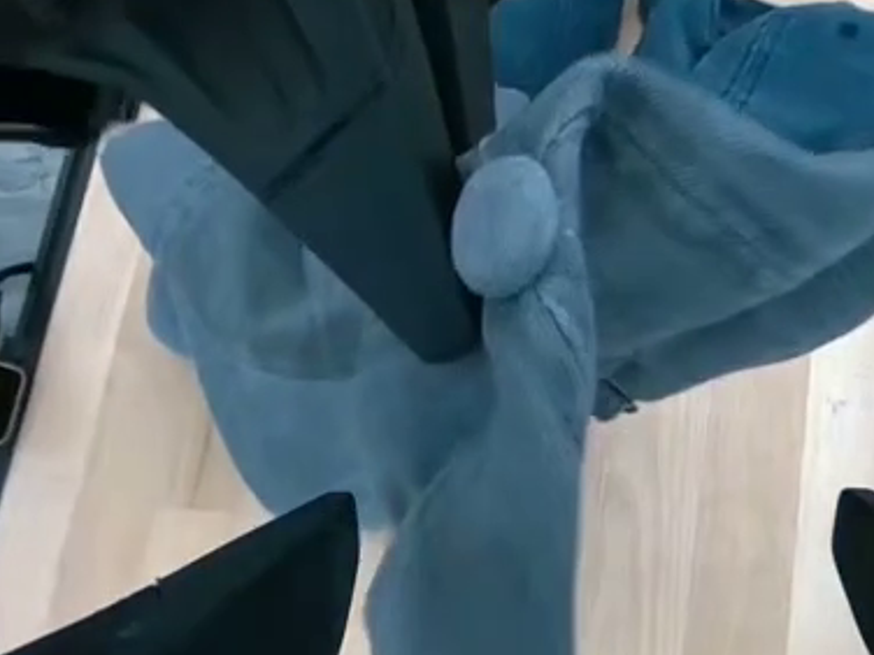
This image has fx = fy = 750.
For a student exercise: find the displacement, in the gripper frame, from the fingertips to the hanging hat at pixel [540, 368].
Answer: Left 0.8 centimeters, up 2.5 centimeters and back 0.6 centimeters
